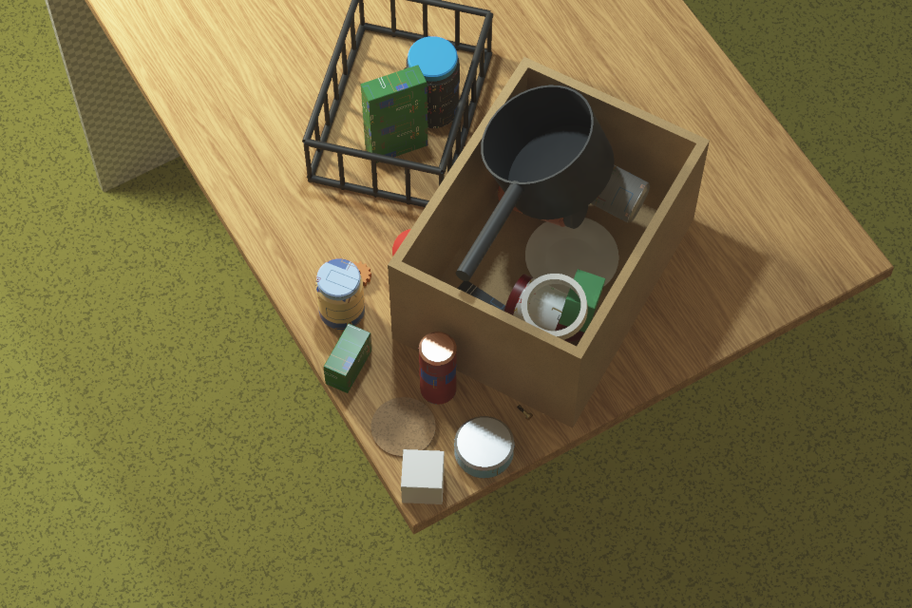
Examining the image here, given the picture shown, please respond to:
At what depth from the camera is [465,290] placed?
9.878ft

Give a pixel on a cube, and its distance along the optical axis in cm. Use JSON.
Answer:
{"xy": [423, 477], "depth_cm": 280.8}

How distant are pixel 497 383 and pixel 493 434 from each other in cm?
8.7

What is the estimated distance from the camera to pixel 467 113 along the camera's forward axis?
3103 millimetres

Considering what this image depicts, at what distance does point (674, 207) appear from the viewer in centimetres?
286.5

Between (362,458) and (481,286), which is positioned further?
(362,458)

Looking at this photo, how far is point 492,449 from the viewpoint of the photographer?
112.29 inches

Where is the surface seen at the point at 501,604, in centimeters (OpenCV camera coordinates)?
(8.4, 56.2, 377.5)

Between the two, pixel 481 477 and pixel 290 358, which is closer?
pixel 481 477

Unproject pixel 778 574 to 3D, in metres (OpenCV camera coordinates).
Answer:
(0.608, 0.509, 3.803)

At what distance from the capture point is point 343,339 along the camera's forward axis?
2.912m

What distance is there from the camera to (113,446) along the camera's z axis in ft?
12.893

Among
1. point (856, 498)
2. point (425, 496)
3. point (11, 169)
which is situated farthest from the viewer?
point (11, 169)

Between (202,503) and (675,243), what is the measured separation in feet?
4.167

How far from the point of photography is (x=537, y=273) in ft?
9.871

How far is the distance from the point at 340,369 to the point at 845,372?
57.41 inches

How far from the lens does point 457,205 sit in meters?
2.924

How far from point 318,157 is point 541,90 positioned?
407 mm
